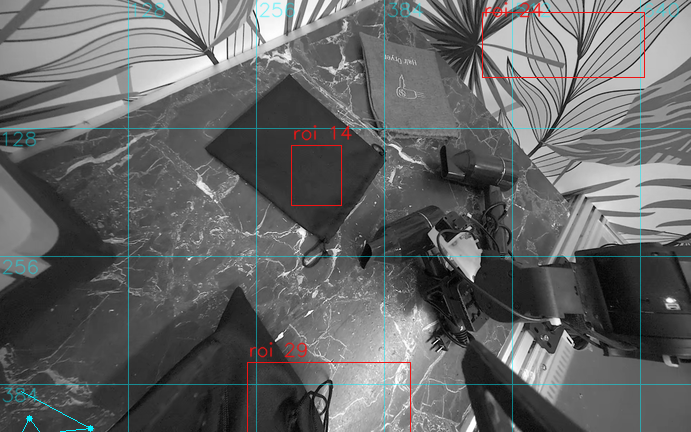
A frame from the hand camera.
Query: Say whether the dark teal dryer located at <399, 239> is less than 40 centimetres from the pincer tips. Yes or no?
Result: yes
